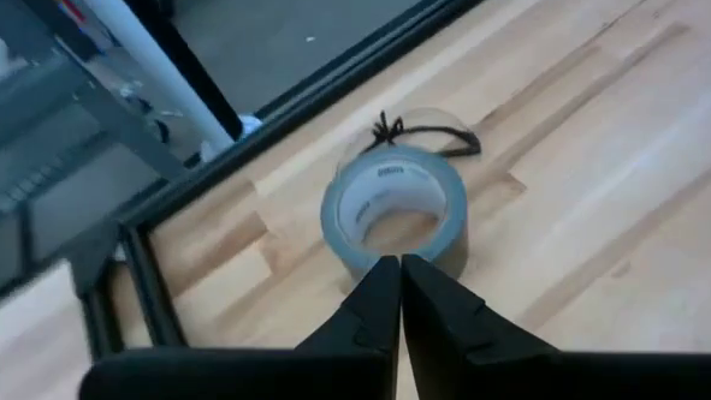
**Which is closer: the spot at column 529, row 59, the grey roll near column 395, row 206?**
The grey roll near column 395, row 206.

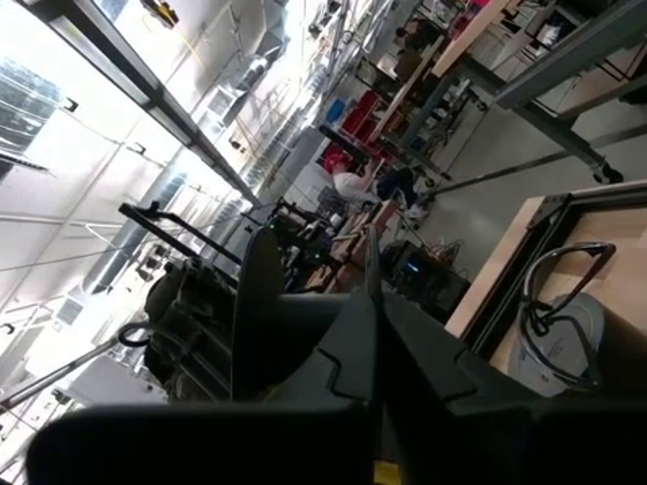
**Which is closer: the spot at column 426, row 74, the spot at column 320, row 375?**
The spot at column 320, row 375.

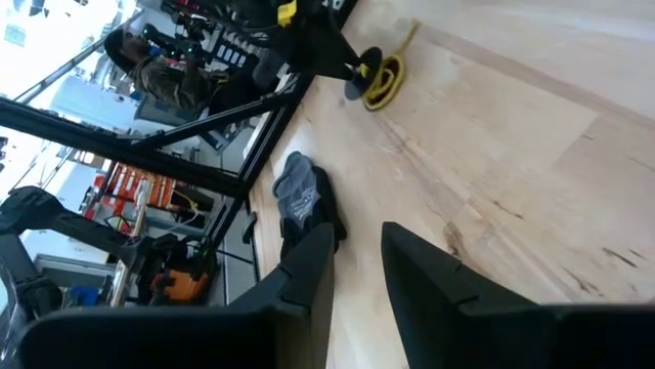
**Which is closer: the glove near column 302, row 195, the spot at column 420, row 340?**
The spot at column 420, row 340.

